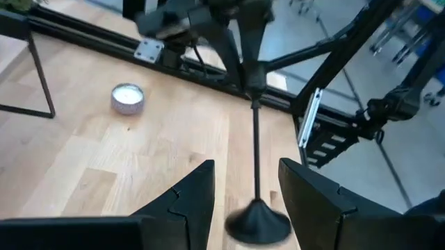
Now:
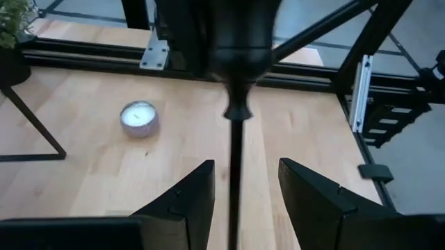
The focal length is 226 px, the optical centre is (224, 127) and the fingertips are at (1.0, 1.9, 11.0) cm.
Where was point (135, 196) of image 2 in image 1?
[114, 161]
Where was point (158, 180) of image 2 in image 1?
[136, 152]
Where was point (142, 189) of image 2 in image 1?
[121, 157]
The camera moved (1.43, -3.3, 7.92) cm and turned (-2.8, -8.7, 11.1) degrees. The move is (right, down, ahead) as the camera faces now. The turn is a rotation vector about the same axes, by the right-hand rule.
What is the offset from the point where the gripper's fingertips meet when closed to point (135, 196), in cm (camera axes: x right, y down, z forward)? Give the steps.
Match in image 1: (114, 161)
Lens distortion: small
Without the rotation = (114, 161) rotated by (2.8, 8.7, -11.1) degrees = (161, 164)
Disparity in y = 164 − 196 = -32 px
Pixels from centre = 164 − 127 = 37 px
Depth = (focal length × move down − pixels from centre × move ahead) / disparity = (226 × (-3.3) − 37 × 7.92) / (-32) = (-745.8 − 293.04) / (-32) = -1038.84 / (-32) = 32.5 cm
Right of the camera = (x − centre x) × depth / focal length = (135 − 224) × 32.5 / 226 = -12.8 cm
Down from the camera = (y − centre y) × depth / focal length = (196 − 127) × 32.5 / 226 = 9.9 cm
From the fingertips = (right, down, depth) − fingertips = (-12.8, 9.9, 32.5) − (1.0, 1.9, 11.0) = (-13.8, 8.0, 21.5) cm
Would closing now pinch that exact spot? no
